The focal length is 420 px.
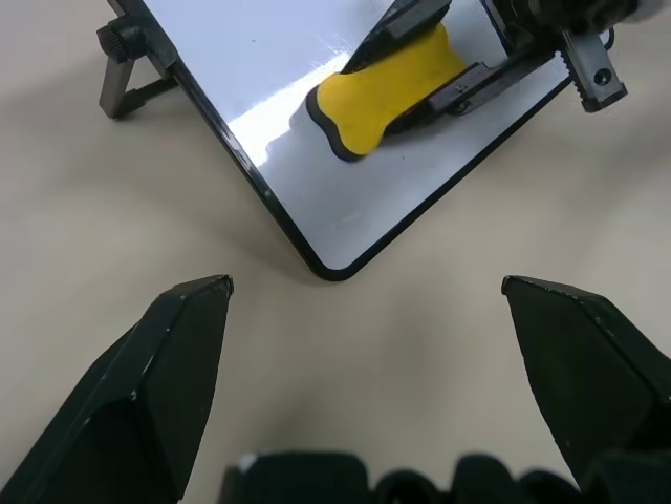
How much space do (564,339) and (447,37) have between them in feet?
0.48

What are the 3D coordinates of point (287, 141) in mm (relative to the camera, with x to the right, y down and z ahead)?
(-17, -41, 152)

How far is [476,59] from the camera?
189mm

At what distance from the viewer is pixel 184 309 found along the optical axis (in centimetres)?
7.3

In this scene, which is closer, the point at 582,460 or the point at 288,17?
the point at 582,460

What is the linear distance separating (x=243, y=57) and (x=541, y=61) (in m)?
0.12

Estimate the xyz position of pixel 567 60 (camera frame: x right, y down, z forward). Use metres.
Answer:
(0.092, -0.077, 0.163)

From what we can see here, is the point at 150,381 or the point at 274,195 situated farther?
the point at 274,195

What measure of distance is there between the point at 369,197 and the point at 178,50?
84 millimetres

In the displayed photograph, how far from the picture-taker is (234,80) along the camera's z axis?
145 mm

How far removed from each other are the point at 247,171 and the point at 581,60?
13.6 cm

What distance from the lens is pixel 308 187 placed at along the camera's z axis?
0.15 m

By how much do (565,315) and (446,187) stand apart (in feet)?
0.38

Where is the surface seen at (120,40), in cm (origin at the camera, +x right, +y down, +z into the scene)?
(-6.8, -6.8, 13.0)

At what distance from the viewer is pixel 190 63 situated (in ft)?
0.46

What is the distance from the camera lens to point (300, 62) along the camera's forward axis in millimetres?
157

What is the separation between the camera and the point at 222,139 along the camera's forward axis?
5.63 inches

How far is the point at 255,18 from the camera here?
0.15m

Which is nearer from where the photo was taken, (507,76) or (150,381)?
(150,381)

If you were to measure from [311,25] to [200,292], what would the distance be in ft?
0.41

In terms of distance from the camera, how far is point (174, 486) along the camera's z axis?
0.07 metres
